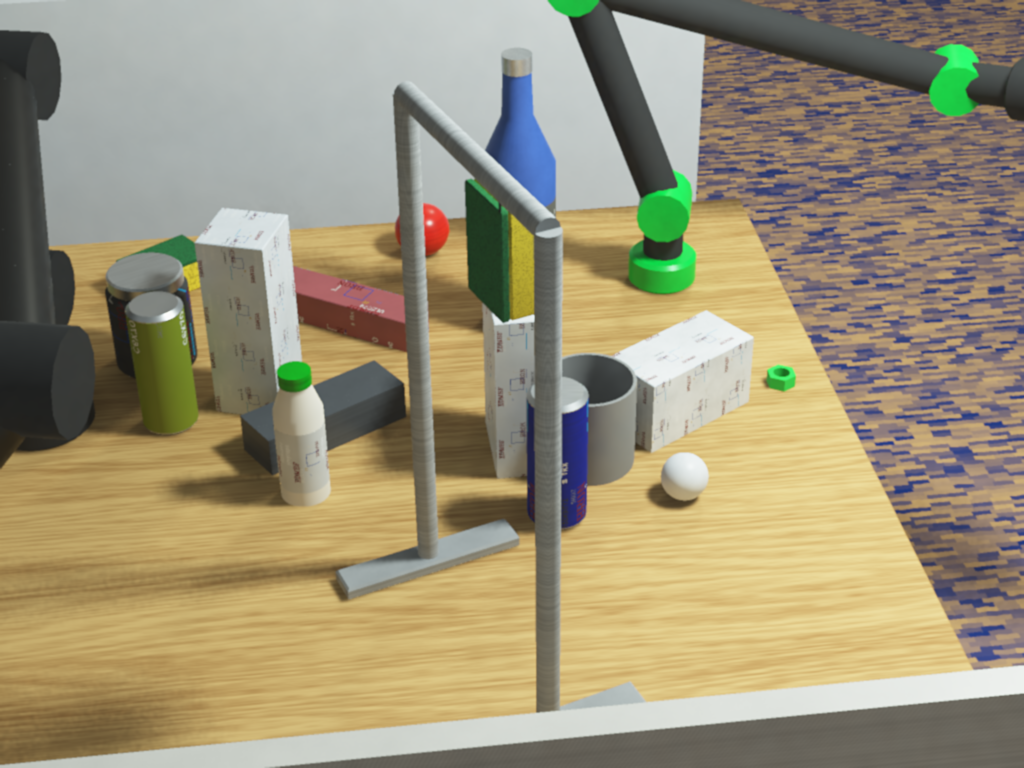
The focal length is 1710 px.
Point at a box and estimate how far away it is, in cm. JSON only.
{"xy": [507, 390], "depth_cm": 152.0}
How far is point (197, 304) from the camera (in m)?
1.84
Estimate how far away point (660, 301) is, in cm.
183.1
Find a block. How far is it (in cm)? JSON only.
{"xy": [345, 410], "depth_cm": 160.4}
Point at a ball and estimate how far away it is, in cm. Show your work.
Position in the image: (684, 476)
Edges: (661, 476), (707, 476)
Apparent size = 707 - 661 = 46 px
True size ≈ 4.1 cm
Depth = focal length * true size / apparent size = 1710 * 4.1 / 46 = 152.4 cm
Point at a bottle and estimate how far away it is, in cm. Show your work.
Position in the image: (300, 437)
Edges: (275, 436), (324, 431)
Apparent size = sqrt((324 - 275)^2 + (436 - 431)^2) = 49 px
True size ≈ 4.3 cm
Depth = focal length * true size / apparent size = 1710 * 4.3 / 49 = 150.1 cm
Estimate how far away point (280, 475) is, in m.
1.54
